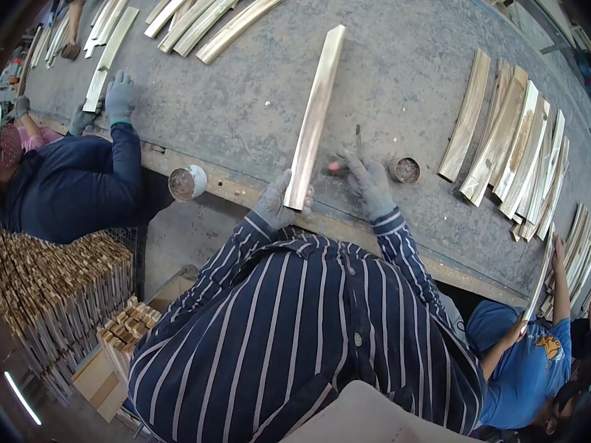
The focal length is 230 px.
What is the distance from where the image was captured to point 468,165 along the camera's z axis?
1.373ft

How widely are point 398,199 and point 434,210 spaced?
10.0 cm

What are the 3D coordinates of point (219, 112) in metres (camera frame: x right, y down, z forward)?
(-0.174, -0.251, 0.457)

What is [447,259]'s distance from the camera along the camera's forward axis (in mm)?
477

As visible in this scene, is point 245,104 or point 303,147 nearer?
point 303,147

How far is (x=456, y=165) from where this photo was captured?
0.414 metres

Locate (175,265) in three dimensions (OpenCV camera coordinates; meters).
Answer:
(-0.916, 0.337, 1.532)

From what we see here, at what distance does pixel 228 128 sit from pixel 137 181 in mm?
252

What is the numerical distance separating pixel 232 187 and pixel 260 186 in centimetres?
6.6

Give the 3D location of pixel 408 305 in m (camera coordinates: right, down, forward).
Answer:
(0.121, 0.090, 0.209)

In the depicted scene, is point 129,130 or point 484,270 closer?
point 129,130

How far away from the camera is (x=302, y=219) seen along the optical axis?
50.3 centimetres

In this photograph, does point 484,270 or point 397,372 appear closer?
point 397,372

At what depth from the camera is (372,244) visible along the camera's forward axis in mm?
500

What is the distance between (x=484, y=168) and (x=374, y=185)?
30.7 cm

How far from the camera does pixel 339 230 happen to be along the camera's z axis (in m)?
0.499

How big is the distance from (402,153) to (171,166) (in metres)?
0.552

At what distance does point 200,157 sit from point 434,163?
1.779 feet

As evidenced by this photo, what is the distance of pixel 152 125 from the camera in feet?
1.542

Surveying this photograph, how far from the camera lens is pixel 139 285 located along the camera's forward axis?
1.555 meters

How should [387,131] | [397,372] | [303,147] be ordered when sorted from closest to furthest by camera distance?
[397,372] → [303,147] → [387,131]

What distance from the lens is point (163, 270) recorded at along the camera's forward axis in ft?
5.092

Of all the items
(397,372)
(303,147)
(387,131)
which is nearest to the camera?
(397,372)
